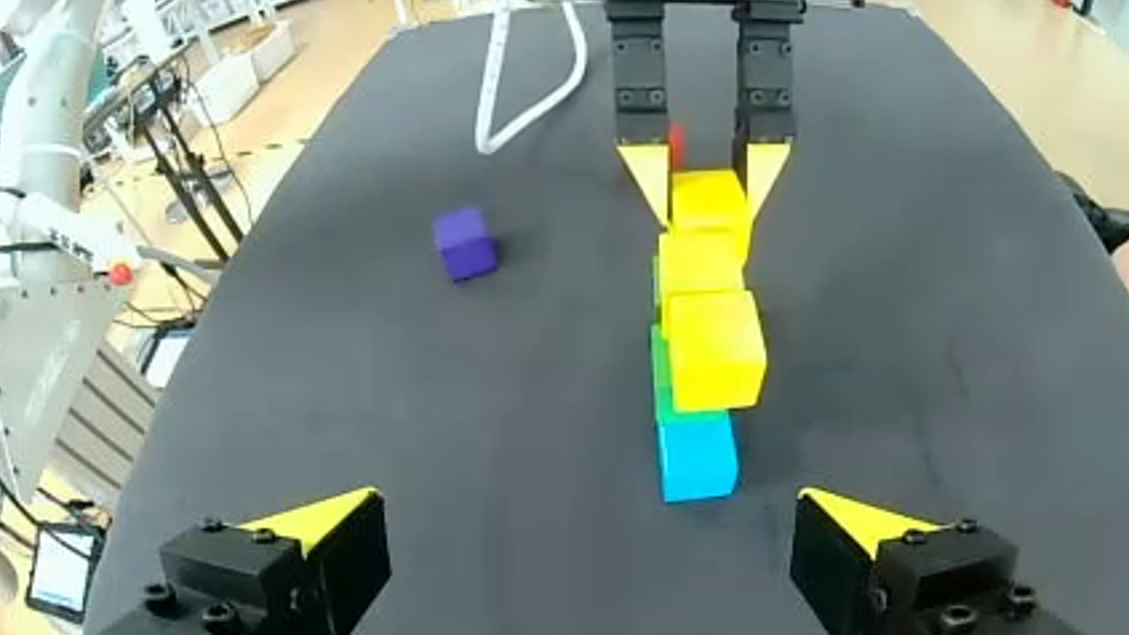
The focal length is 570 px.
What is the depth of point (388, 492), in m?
0.248
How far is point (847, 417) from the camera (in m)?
0.253
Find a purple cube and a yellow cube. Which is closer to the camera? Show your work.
Purple cube: pixel (460, 233), depth ≈ 32.2 cm
Yellow cube: pixel (719, 340), depth ≈ 18.4 cm
Compare the depths: 18.4 < 32.2
Closer: yellow cube
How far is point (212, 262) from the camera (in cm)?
153.8
